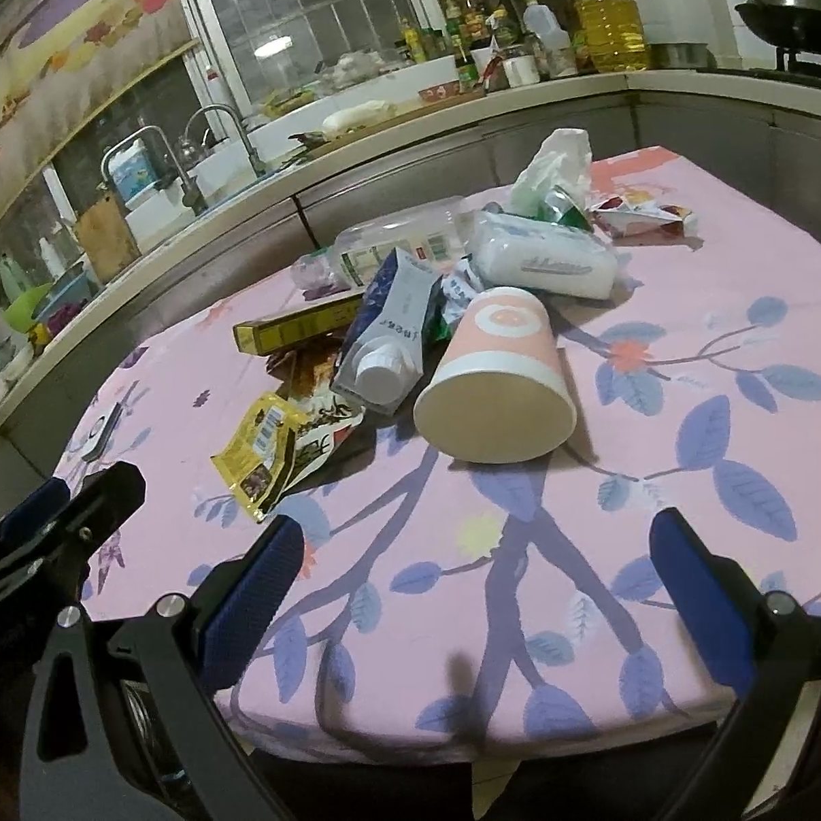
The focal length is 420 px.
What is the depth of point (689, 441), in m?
0.191
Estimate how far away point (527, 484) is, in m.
0.206
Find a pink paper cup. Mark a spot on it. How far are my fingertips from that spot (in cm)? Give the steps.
Where the fingertips would meet: at (476, 513), depth: about 12.9 cm
Pink paper cup: at (494, 405), depth: about 18.8 cm
Ahead = object depth - fingertip depth = 18.8 - 12.9 = 5.9 cm
Right of the fingertips: about 0.9 cm
Down from the fingertips: about -3.4 cm
Total distance = sqrt(ahead^2 + right^2 + down^2) = sqrt(5.9^2 + 0.9^2 + (-3.4)^2) = 6.9 cm
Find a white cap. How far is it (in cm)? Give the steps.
Location: (385, 377)
Edges: (355, 388), (408, 362)
Apparent size = sqrt((408 - 355)^2 + (388 - 362)^2) = 59 px
Physical size: about 3.3 cm
Distance = focal length * physical size / apparent size = 420 * 3.3 / 59 = 23.5 cm
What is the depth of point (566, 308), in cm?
28.8
